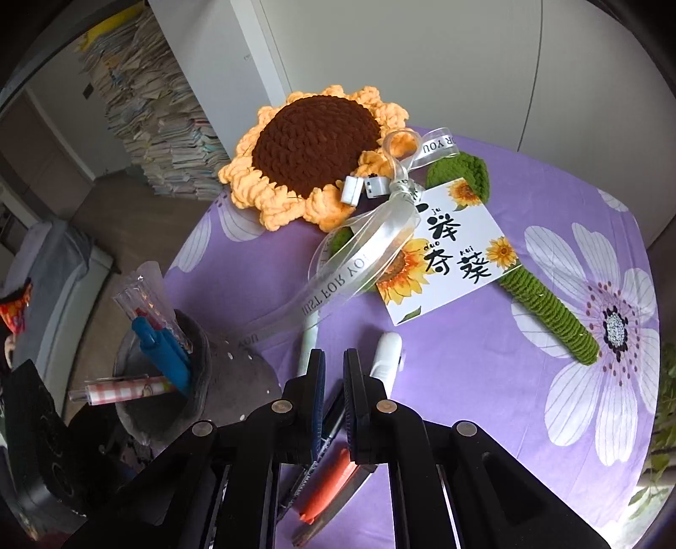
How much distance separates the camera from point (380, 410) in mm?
74

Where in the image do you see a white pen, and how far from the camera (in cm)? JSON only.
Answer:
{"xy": [387, 354], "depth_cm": 15.6}

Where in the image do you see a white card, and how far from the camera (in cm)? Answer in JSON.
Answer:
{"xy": [444, 249], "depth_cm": 17.6}

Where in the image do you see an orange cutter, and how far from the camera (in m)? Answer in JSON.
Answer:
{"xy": [327, 485], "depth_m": 0.134}

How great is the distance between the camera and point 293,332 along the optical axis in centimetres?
19.9

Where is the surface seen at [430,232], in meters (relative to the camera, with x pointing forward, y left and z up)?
(0.182, -0.070, 0.041)

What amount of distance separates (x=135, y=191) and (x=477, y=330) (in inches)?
86.43

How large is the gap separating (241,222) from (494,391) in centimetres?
28.5

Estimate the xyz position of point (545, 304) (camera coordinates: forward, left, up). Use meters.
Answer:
(0.147, -0.156, -0.012)

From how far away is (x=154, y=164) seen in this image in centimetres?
100.2

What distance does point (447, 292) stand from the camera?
0.167 metres

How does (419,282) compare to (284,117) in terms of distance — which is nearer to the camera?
(419,282)

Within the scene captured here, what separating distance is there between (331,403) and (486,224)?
17.7 cm

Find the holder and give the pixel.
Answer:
(236, 384)

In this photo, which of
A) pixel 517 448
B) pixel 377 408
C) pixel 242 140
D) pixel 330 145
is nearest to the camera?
pixel 377 408

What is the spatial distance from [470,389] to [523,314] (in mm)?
75

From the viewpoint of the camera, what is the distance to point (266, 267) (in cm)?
23.3

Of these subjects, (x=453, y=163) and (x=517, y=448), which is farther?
(x=453, y=163)

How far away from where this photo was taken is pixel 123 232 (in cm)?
123.6

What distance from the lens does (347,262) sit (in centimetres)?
16.2

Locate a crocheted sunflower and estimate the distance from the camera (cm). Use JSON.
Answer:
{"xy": [312, 148], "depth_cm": 20.0}

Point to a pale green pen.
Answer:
(308,344)

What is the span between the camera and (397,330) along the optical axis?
0.185 metres
